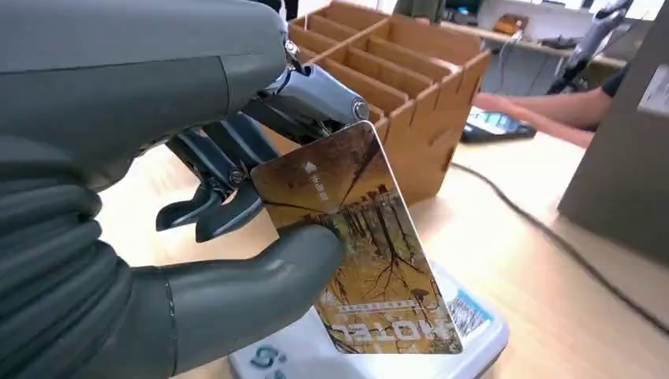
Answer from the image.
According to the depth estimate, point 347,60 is 29.0 centimetres from the camera.
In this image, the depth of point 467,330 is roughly 16.7 centimetres.
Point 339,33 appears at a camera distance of 32.5 centimetres.
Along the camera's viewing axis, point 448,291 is 18.7 centimetres out.
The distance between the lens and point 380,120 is 21.6 centimetres.
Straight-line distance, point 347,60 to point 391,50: 3.8 centimetres.
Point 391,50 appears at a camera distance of 28.2 centimetres.
